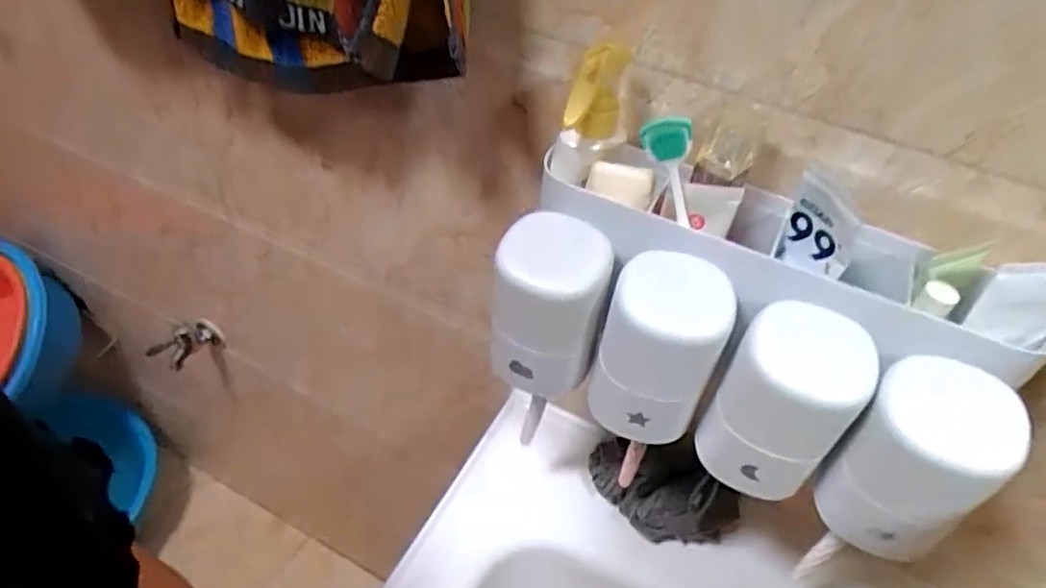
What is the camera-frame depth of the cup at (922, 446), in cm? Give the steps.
Opposite edges: (986, 371), (874, 556)
True span parallel to the image plane ≈ 11.7 cm
Apparent span = √((986 − 874)² + (556 − 371)²) = 216 px
Focal length ≈ 650 px
Distance from the camera = focal length × true span / apparent span = 650 × 11.7 / 216 = 35.2 cm
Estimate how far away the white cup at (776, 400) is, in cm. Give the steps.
Opposite edges: (836, 312), (744, 494)
True span parallel to the image plane ≈ 12.0 cm
Apparent span = √((836 − 744)² + (494 − 312)²) = 204 px
Distance from the camera = focal length × true span / apparent span = 650 × 12.0 / 204 = 38.2 cm
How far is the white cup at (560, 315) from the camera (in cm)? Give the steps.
Opposite edges: (566, 214), (522, 390)
True span parallel to the image plane ≈ 11.8 cm
Apparent span = √((566 − 522)² + (390 − 214)²) = 181 px
Distance from the camera = focal length × true span / apparent span = 650 × 11.8 / 181 = 42.4 cm
